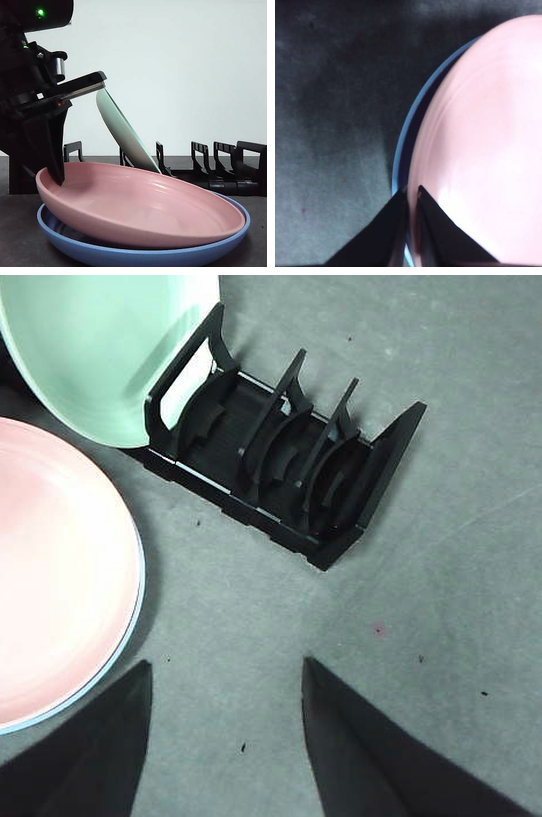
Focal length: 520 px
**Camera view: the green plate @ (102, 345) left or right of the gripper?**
left

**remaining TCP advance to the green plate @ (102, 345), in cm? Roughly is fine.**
30 centimeters

